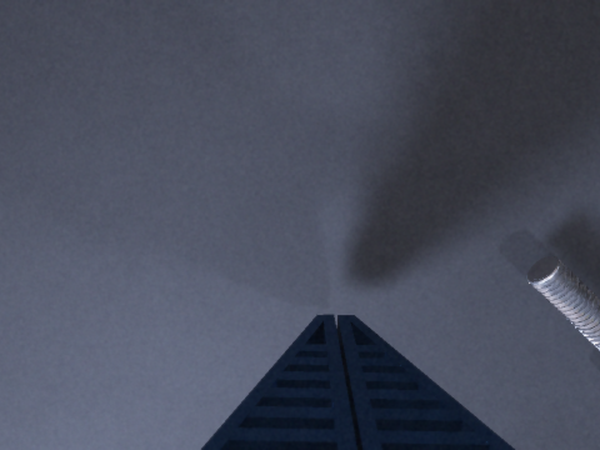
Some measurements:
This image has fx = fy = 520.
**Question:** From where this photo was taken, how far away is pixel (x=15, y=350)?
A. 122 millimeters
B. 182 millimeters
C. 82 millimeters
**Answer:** B

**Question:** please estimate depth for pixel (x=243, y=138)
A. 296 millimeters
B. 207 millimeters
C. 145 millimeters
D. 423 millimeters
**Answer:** C

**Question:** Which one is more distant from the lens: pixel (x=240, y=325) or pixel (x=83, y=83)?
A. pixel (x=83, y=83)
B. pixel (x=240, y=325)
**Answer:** B

